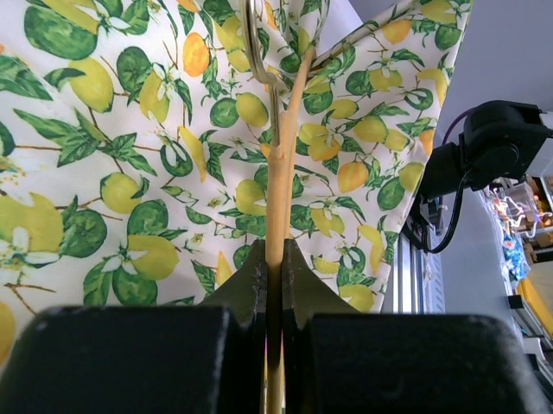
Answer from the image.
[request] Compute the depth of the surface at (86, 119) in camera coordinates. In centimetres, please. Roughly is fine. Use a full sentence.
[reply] The range from the camera to the surface at (86, 119) is 15 centimetres.
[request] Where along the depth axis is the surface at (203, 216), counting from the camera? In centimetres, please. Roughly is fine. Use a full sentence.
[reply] Looking through the camera, the surface at (203, 216) is about 19 centimetres away.
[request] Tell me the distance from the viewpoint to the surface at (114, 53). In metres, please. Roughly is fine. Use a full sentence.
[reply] Seen from the camera, the surface at (114, 53) lies at a depth of 0.17 metres.
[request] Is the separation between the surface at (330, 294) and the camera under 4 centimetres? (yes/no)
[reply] no
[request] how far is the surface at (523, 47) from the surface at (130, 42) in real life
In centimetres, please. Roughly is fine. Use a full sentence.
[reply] The vector from the surface at (130, 42) to the surface at (523, 47) has a length of 68 centimetres.
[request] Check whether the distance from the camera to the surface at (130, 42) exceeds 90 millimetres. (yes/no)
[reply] yes
